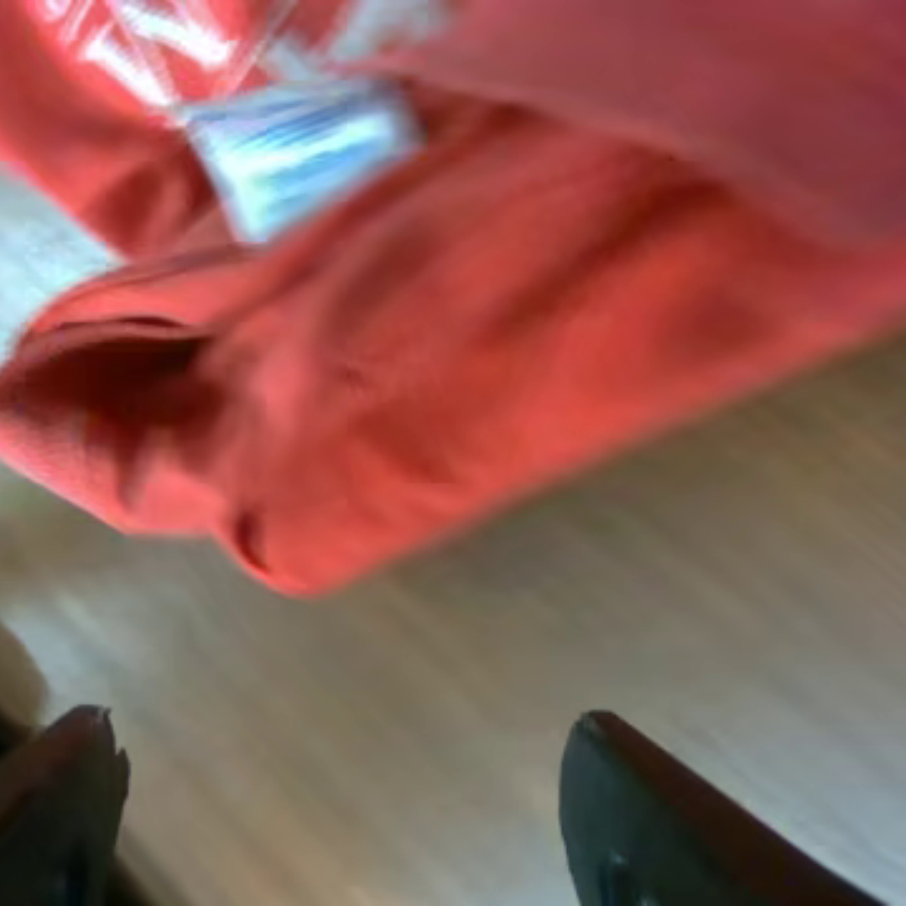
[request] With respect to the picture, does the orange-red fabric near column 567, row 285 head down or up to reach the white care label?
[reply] up
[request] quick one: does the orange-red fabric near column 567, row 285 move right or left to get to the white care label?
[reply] left
